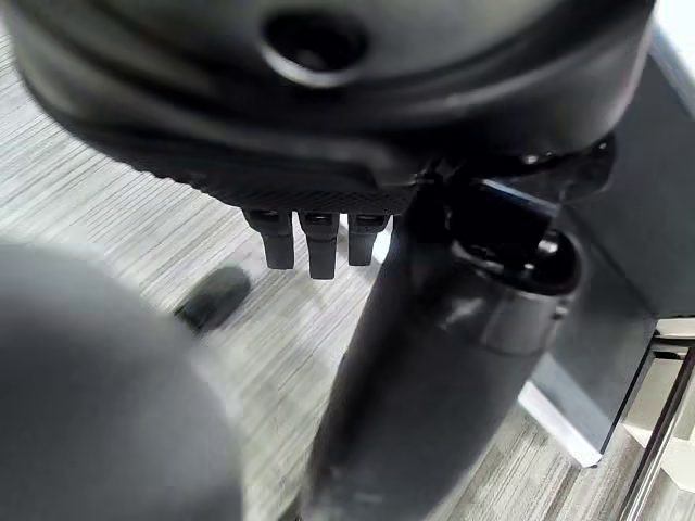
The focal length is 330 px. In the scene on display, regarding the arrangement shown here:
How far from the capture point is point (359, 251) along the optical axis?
157mm

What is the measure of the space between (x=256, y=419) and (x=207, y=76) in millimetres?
610

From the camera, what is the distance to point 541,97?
47 mm

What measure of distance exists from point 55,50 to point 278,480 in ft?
2.153

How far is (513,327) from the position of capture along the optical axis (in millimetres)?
57

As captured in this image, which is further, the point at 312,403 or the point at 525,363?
the point at 312,403

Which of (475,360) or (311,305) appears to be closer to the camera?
(475,360)

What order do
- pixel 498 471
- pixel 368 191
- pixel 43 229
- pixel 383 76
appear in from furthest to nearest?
pixel 498 471 > pixel 43 229 > pixel 368 191 > pixel 383 76

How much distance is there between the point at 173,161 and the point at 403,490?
0.292ft

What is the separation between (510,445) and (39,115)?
1079mm

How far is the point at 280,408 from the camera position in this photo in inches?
22.73

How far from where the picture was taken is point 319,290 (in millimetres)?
623

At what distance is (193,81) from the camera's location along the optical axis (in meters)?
0.047

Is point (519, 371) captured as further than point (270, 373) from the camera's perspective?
No

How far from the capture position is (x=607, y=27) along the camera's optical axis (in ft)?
0.129

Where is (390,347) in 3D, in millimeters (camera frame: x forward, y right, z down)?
(69, 6, 16)

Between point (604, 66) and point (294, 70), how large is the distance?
0.042 m

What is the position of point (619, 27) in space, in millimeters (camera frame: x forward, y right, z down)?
(39, 31, -30)

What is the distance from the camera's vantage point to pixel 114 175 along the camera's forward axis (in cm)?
55.6

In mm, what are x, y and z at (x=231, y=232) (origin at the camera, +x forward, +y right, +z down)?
(592, -236, -73)

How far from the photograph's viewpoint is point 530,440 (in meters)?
0.719

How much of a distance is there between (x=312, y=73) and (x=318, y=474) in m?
0.098

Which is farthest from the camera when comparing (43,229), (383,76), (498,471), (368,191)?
(498,471)
